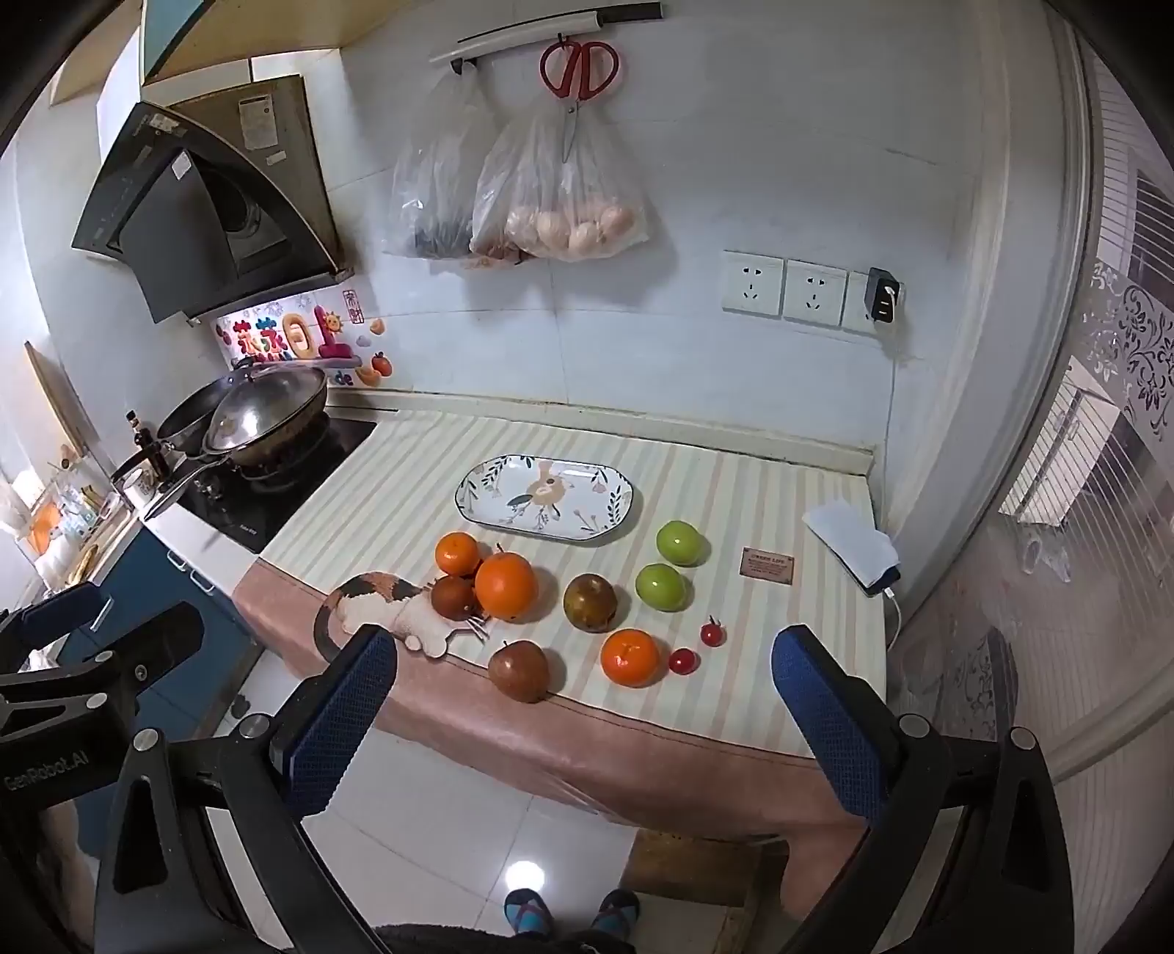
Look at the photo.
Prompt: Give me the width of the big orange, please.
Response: Roughly 8 cm

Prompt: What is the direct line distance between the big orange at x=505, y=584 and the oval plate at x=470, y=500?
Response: Roughly 22 cm

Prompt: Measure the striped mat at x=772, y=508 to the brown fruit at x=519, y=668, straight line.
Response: Roughly 44 cm

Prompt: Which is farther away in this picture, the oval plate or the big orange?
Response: The oval plate

